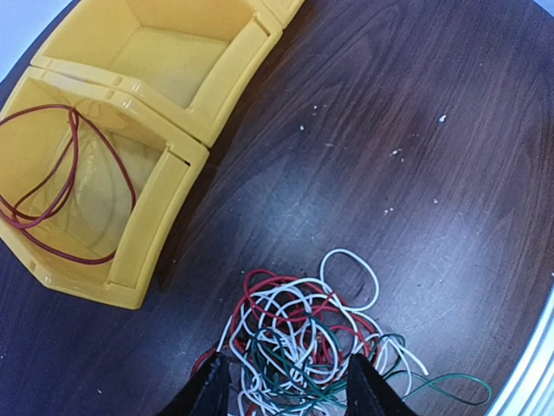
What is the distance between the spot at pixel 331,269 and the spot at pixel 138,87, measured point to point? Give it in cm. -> 17.2 cm.
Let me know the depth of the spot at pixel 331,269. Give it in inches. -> 7.9 in.
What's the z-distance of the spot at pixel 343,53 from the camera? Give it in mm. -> 232 mm.
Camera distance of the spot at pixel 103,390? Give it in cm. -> 18.6 cm.
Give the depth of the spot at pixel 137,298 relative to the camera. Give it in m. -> 0.170 m.
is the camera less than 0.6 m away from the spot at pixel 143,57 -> Yes.
